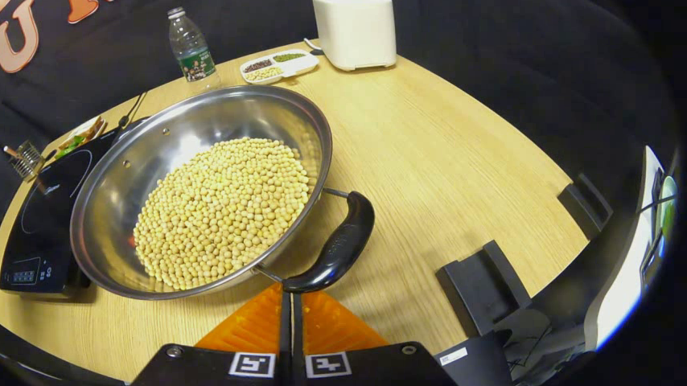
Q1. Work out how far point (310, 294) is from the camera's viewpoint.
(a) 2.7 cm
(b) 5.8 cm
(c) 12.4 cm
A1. c

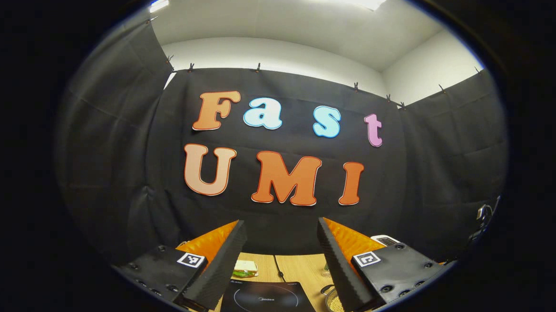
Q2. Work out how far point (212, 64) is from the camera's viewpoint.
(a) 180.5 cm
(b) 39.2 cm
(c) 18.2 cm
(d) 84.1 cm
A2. a

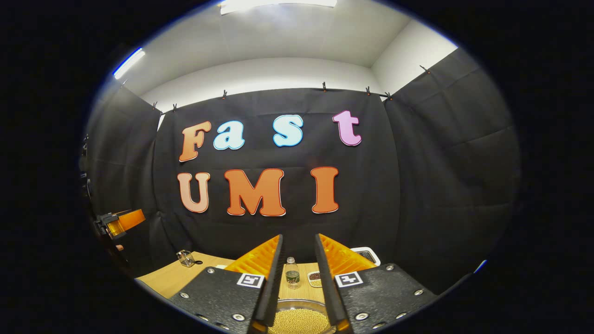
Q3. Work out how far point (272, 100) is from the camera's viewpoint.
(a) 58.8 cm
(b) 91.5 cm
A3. b

